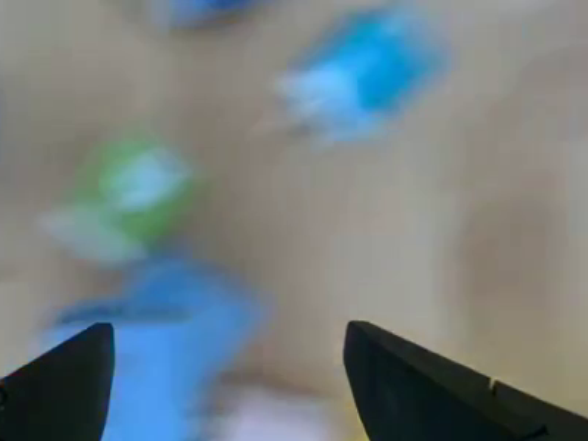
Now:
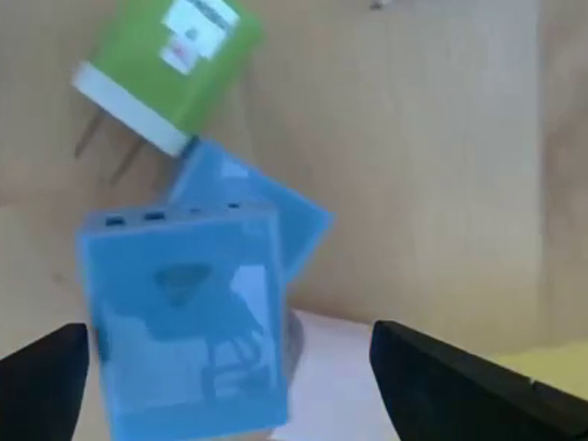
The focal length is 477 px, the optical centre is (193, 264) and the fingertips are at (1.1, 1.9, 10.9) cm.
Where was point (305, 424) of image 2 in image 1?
out of view
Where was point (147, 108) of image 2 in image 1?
[114, 231]
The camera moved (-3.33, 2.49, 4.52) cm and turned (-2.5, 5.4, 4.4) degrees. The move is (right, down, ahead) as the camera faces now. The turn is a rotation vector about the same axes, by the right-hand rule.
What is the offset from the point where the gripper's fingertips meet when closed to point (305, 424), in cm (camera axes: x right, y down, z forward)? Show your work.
Match in image 1: out of view, so can't triangulate
Estimated depth ≈ 17.6 cm
Right of the camera = (x − centre x) × depth / focal length = (305 − 193) × 17.6 / 477 = 4.1 cm
Down from the camera = (y − centre y) × depth / focal length = (424 − 264) × 17.6 / 477 = 5.9 cm
Offset = (right, down, depth) − fingertips = (4.1, 5.9, 17.6) − (1.1, 1.9, 10.9) = (3.0, 4.0, 6.7) cm
Between the fingers? no
